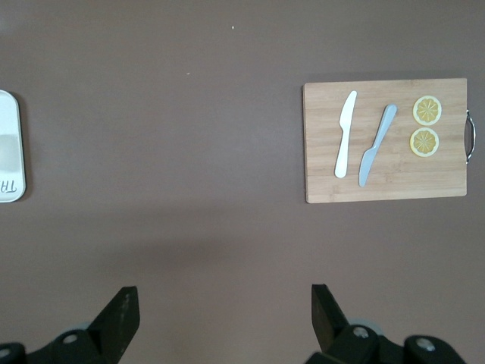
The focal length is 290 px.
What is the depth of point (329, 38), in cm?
58.3
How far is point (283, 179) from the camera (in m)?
0.597
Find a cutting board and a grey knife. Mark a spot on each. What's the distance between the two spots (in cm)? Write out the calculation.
Cutting board: at (402, 174), depth ≈ 58.8 cm
Grey knife: at (391, 109), depth ≈ 57.5 cm
Offset in the image plane ≈ 13.1 cm
Depth offset = 58.8 − 57.5 = 1.3 cm
Distance = √(offset in the image plane² + depth offset²) = √(13.1² + 1.3²) = 13.2 cm
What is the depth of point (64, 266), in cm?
59.6
